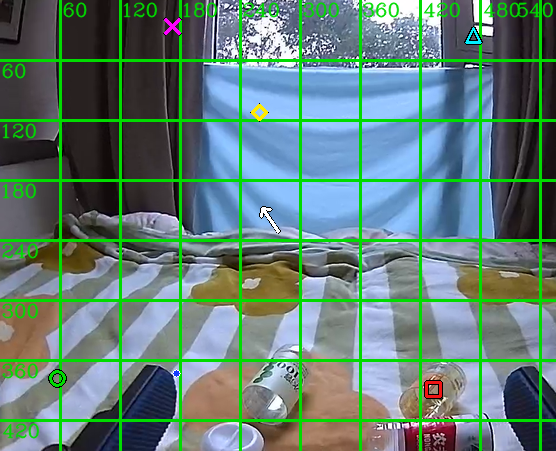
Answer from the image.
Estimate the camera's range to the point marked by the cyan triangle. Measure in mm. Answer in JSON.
{"result_mm": 1180}
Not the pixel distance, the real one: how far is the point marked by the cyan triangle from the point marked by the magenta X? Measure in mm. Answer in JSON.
{"result_mm": 1045}
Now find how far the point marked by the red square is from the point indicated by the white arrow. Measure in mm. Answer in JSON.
{"result_mm": 1081}
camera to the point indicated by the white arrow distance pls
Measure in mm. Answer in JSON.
{"result_mm": 1421}
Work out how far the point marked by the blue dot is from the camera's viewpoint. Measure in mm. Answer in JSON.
{"result_mm": 555}
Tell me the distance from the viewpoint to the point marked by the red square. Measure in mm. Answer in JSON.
{"result_mm": 394}
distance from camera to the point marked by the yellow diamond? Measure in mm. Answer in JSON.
{"result_mm": 1360}
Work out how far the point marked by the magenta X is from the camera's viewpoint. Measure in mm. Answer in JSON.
{"result_mm": 1175}
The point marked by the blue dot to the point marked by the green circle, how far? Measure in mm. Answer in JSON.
{"result_mm": 203}
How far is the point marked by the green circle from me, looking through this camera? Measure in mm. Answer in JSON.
{"result_mm": 522}
